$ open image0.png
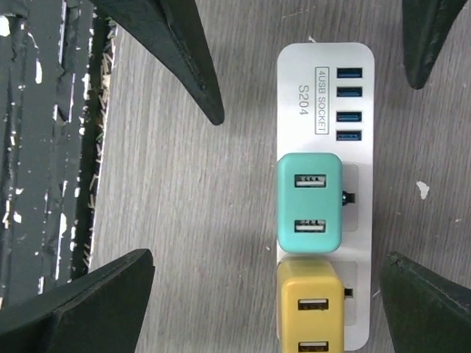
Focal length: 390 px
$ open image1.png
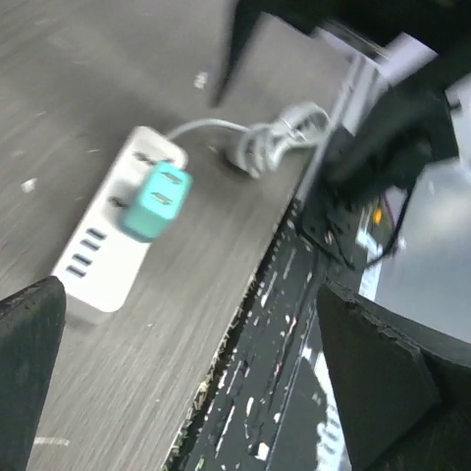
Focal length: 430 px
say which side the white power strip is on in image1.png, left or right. Left.
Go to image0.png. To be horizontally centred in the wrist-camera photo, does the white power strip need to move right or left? Left.
